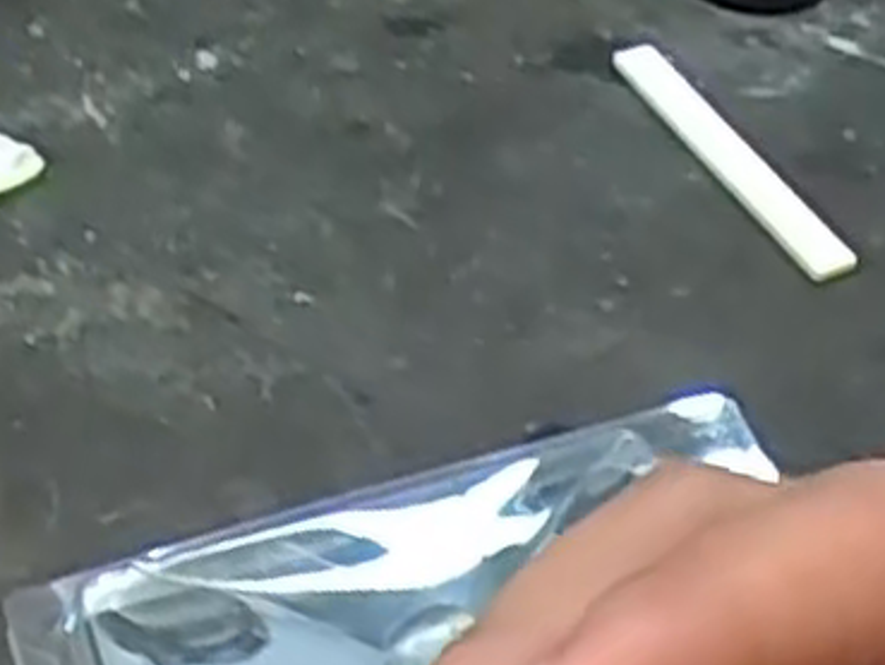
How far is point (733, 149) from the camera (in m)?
0.36
